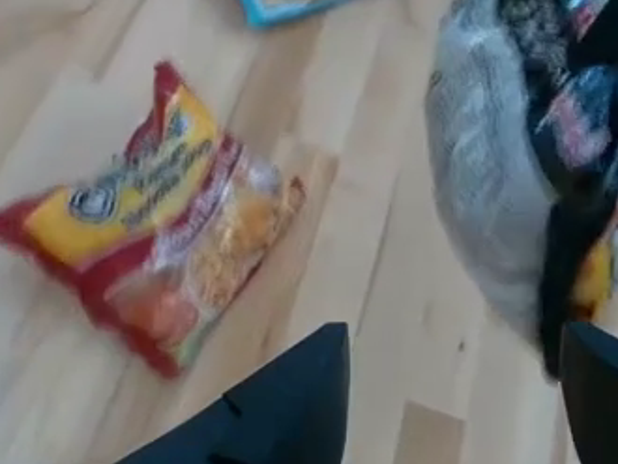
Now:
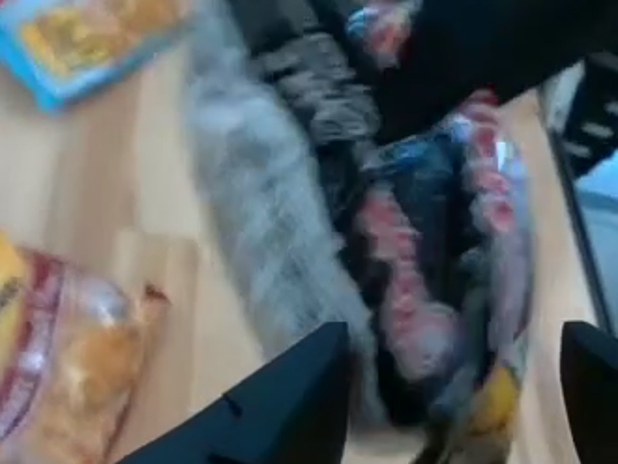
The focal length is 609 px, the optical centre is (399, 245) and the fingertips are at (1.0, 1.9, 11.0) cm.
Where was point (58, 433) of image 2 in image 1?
[210, 262]
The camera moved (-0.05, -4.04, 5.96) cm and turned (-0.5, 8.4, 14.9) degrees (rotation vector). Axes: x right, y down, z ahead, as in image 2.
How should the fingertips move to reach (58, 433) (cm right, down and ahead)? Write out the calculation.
Match in image 1: (210, 262)
Lens distortion: small
Corrected for the turn = (210, 262) rotated by (0.5, -8.4, -14.9) degrees = (119, 320)
Parallax in y = 320 - 433 = -113 px
Pixels from centre = 320 - 245 = 75 px
Depth = (focal length * move down - pixels from centre * move ahead) / parallax = (609 * (-4.04) - 75 * 5.96) / (-113) = (-2460.36 - 447) / (-113) = -2907.36 / (-113) = 25.7 cm
Right of the camera ≈ -14.5 cm
Down from the camera ≈ 8.1 cm
From the fingertips = (right, down, depth) - fingertips = (-14.5, 8.1, 25.7) - (1.0, 1.9, 11.0) = (-15.5, 6.2, 14.7) cm
Between the fingers? no
